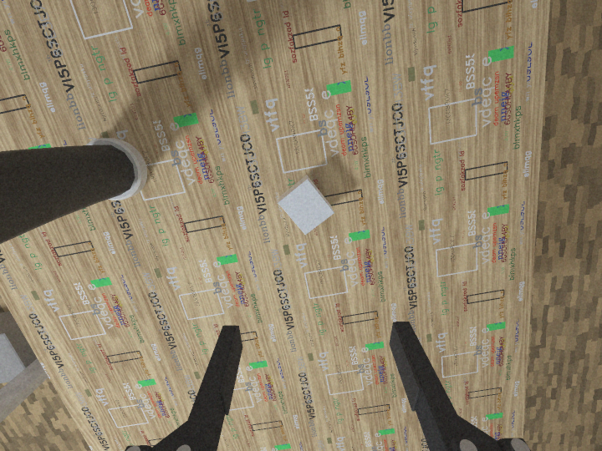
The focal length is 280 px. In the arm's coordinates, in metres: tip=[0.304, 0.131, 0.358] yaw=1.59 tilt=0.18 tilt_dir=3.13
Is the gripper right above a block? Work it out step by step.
Block: pixel (305, 205)
Spot straight below the gripper: (304, 203)
Gap right in the picture ~ 0.001 m
Gap up in the picture ~ -0.001 m
Picture right, in the arm's axes = (cos(yaw), sin(yaw)) = (cos(1.59), sin(1.59)) = (-0.019, 1.000)
Picture up, in the arm's axes = (-sin(yaw), cos(yaw)) = (-1.000, -0.019)
Move = gap right * picture right + gap up * picture up = 0.001 * (-0.019, 1.000) + (-0.001) * (-1.000, -0.019) = (0.001, 0.001) m
Goal = tip + move = (0.304, 0.131) + (0.001, 0.001) = (0.305, 0.132) m
Distance to move = sqrt(0.001**2 + 0.001**2) = 0.001 m
Lined up (within 0.02 m)? 0.001 < 0.02, so yes
